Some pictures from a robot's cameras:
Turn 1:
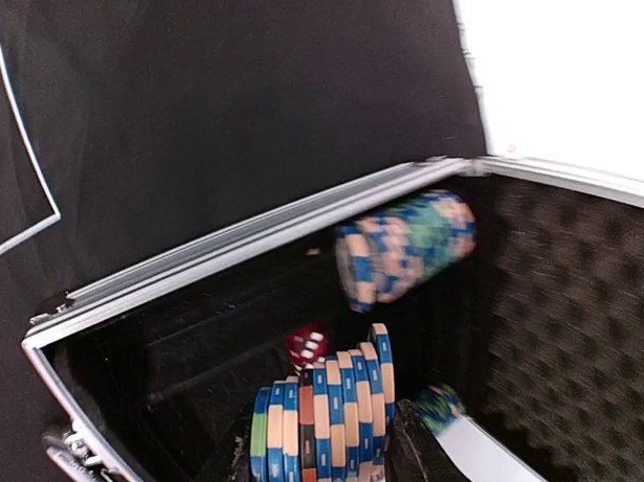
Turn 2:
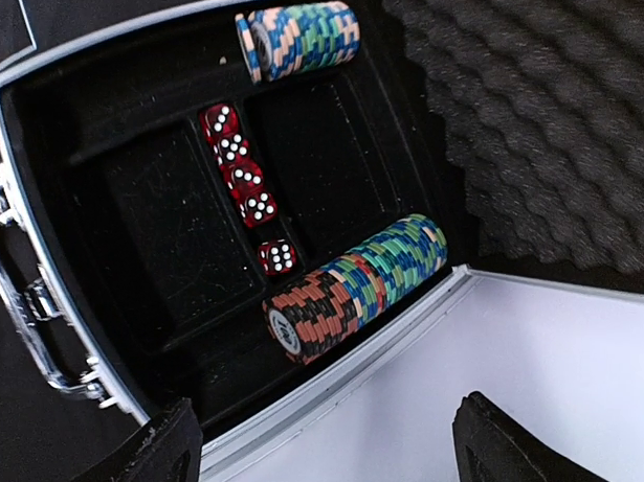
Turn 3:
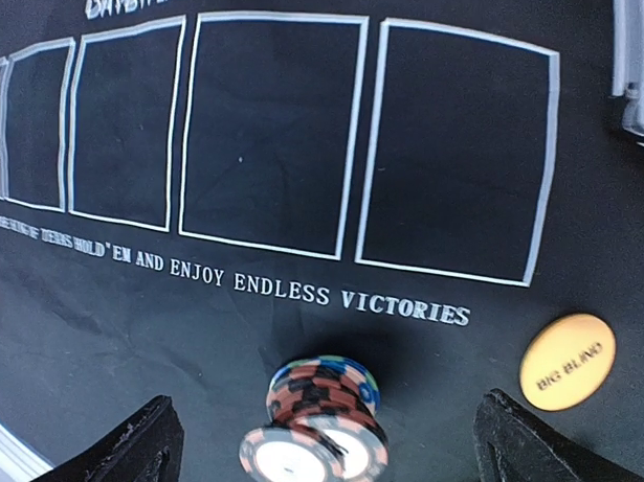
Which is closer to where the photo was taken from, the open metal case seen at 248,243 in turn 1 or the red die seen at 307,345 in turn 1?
The open metal case.
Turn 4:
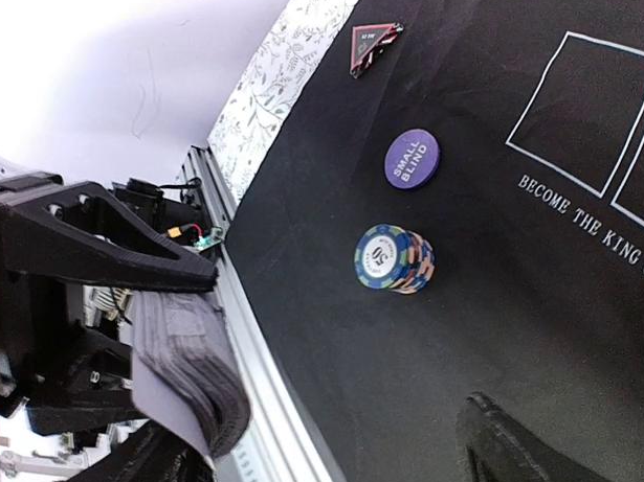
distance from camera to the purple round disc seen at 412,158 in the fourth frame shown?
249 mm.
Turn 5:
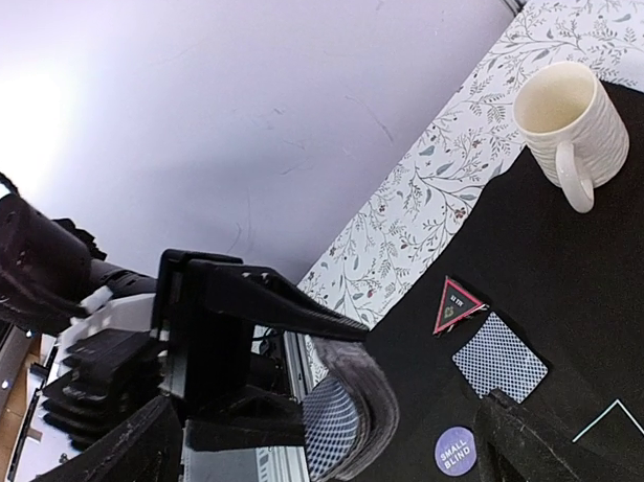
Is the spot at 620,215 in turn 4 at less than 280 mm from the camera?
Yes.
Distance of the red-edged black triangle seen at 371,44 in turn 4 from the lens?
301 mm.
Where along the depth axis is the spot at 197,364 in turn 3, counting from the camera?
161 mm.
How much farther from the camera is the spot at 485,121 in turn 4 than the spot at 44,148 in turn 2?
87 mm.
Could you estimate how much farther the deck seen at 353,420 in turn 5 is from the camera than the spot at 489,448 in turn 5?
33 mm.
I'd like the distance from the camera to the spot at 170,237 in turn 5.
652 mm.
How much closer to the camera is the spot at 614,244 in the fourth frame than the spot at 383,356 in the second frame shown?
60 mm.
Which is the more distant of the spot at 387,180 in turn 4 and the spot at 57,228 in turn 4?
The spot at 387,180 in turn 4.
